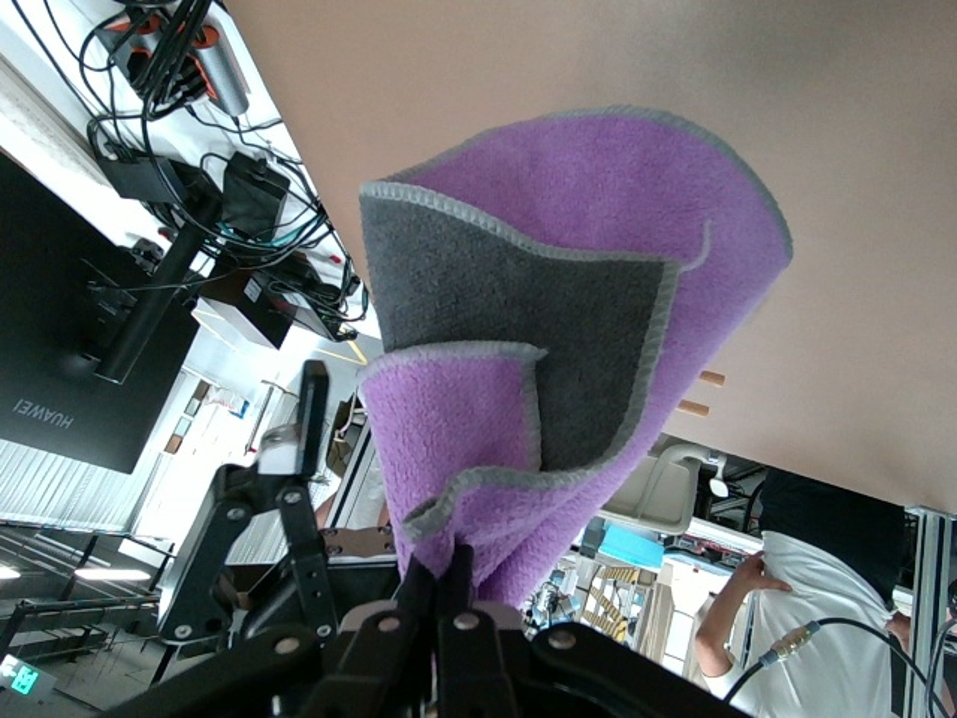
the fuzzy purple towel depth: 16.9 cm
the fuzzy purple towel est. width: 11.2 cm
